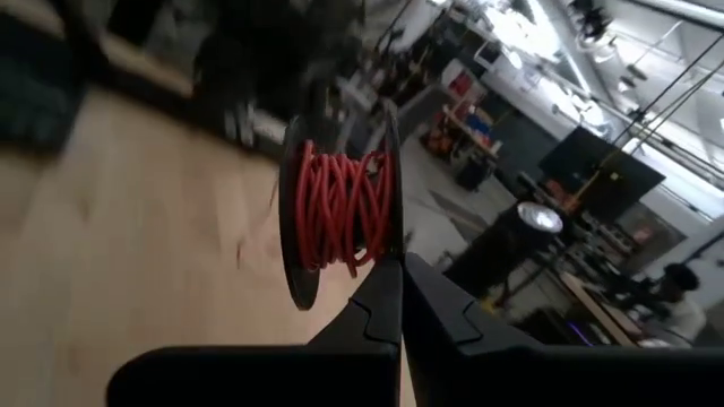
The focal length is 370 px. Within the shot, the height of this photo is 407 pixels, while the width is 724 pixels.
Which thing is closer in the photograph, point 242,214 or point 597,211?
point 242,214

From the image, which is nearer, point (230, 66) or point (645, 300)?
point (230, 66)

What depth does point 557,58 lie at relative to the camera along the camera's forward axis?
190.81 inches

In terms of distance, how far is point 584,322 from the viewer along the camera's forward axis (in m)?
2.210

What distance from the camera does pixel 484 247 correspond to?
1.090 meters

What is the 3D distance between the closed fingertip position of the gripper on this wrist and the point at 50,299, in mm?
301

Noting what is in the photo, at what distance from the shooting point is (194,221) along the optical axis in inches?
17.12

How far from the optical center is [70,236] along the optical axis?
31.9 centimetres

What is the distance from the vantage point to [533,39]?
4.952 metres

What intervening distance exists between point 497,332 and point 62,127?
47.5cm

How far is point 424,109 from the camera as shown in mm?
2151

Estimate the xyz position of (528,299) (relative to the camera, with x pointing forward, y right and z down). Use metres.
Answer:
(2.803, 1.254, 0.718)

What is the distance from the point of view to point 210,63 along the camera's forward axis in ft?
1.756

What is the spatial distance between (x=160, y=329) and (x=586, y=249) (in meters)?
2.856

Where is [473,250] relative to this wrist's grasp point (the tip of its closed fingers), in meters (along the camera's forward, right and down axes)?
(1.011, 0.319, 0.119)

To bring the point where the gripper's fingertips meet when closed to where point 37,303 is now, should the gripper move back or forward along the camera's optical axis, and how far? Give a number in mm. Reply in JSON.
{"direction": "forward", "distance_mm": 157}

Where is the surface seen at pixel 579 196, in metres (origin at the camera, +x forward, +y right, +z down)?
(2.428, 1.426, -0.062)

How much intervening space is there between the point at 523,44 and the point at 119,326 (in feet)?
18.927

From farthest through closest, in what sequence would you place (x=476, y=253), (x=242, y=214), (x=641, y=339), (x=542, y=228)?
(x=641, y=339), (x=476, y=253), (x=542, y=228), (x=242, y=214)

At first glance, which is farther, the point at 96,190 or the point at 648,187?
the point at 648,187

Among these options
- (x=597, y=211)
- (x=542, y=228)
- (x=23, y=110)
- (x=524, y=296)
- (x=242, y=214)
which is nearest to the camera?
(x=23, y=110)

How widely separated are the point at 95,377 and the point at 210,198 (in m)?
0.265

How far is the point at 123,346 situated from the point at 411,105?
193.5 centimetres

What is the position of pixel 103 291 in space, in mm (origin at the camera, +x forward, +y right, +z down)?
(303, -218, 71)

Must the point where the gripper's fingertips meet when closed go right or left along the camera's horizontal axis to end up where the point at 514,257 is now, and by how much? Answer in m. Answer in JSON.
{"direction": "right", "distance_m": 0.415}

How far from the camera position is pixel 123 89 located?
0.513 meters

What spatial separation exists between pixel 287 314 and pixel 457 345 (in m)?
0.393
